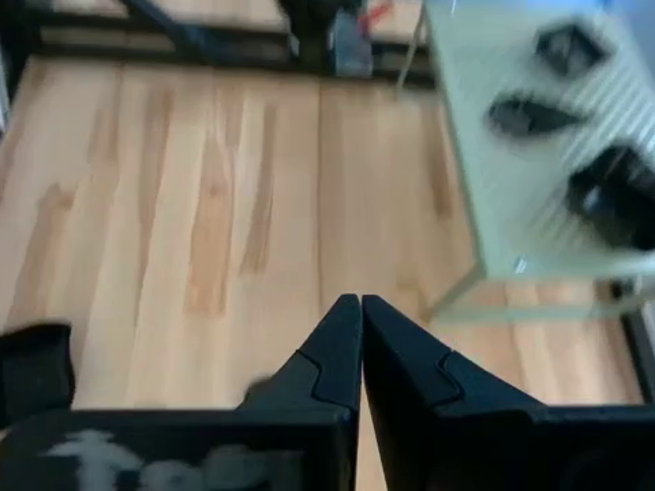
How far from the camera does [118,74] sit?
22.25 inches

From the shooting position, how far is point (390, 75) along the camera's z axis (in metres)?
0.606

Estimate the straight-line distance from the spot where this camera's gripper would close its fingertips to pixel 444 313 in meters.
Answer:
0.400

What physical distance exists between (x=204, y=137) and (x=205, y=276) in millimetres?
181

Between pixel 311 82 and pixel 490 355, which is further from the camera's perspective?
pixel 311 82

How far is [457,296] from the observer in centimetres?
40.1

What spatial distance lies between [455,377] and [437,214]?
1.608 feet

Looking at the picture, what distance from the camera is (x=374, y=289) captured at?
0.491m

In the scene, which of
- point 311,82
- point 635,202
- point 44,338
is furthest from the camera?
point 311,82

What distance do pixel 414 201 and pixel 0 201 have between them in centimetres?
46.5

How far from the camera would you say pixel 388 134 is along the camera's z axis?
578mm

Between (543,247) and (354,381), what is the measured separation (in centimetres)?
34.2

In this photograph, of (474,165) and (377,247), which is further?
(377,247)

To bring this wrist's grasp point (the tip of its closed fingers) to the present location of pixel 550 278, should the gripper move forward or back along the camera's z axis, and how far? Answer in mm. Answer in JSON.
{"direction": "forward", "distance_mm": 244}

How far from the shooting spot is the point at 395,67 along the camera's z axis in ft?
1.980

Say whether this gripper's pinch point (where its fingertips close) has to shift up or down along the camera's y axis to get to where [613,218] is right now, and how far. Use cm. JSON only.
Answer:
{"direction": "up", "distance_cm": 3.9}

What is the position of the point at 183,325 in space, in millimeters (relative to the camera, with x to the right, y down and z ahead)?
(-146, 81, 451)

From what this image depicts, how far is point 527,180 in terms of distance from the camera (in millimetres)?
386

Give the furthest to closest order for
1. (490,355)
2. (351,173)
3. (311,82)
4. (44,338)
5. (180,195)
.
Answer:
(311,82)
(351,173)
(180,195)
(490,355)
(44,338)

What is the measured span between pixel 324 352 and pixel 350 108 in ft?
1.814

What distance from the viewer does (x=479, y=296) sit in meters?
0.502

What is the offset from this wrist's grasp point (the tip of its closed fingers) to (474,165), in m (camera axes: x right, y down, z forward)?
(0.117, -0.088, 0.277)

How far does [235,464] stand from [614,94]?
0.532 metres

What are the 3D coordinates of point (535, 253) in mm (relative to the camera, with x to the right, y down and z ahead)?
(168, 6, 357)

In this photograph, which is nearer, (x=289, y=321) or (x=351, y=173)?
(x=289, y=321)

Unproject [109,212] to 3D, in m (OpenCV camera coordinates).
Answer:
(-0.240, -0.037, 0.489)

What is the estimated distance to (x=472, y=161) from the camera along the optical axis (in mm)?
387
